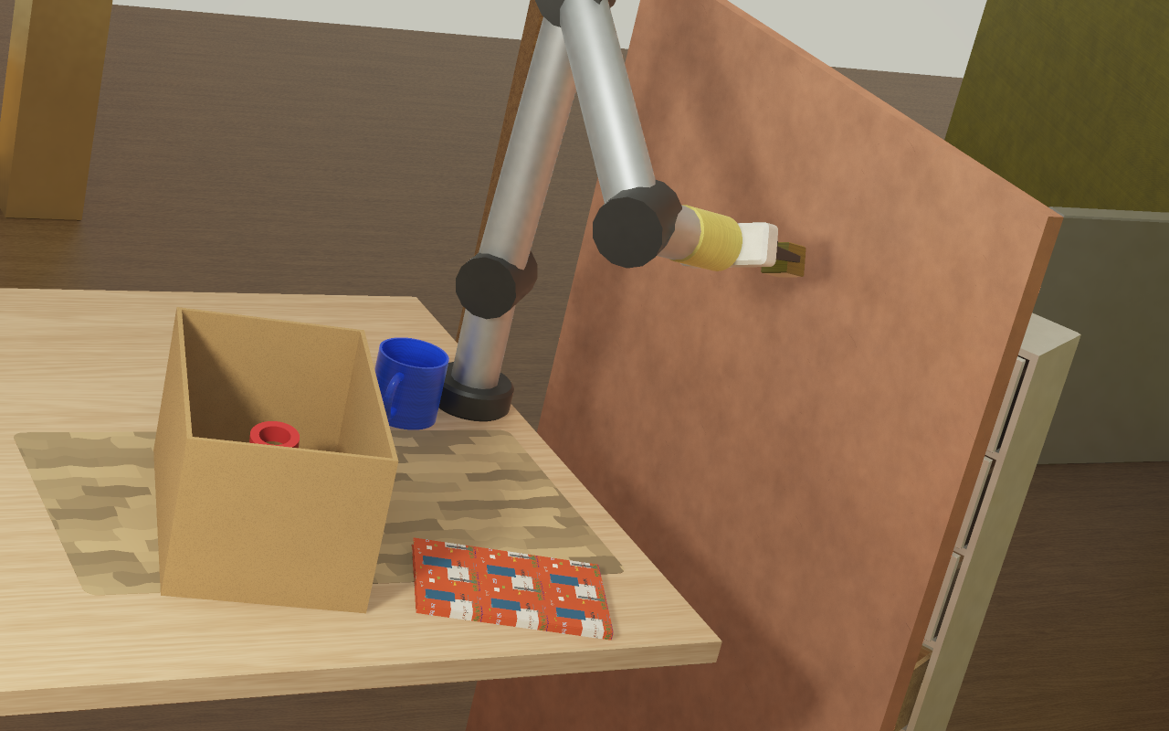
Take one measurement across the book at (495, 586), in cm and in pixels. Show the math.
Actual span ≈ 20.1 cm
Endpoints: (414, 575), (606, 602)
Apparent span = √((606 - 414)² + (602 - 575)²) = 194 px
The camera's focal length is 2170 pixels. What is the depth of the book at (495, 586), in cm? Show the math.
Depth = focal length · actual span / apparent span = 2170 · 20.1 / 194 = 224.8 cm
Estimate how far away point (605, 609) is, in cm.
222.1
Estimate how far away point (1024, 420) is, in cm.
324.1
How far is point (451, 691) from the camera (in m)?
3.579
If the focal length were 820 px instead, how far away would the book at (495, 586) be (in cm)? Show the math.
Depth = focal length · actual span / apparent span = 820 · 20.1 / 194 = 85.0 cm
